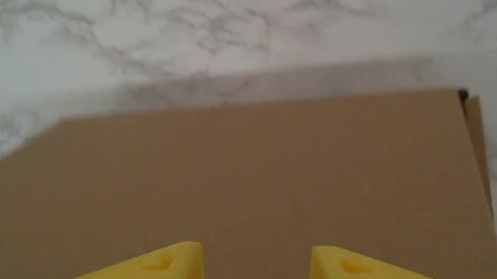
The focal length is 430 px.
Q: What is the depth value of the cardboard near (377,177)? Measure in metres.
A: 0.176
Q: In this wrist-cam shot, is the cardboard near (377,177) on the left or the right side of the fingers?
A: right
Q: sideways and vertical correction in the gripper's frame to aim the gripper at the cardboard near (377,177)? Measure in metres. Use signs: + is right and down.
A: [0.049, 0.031]
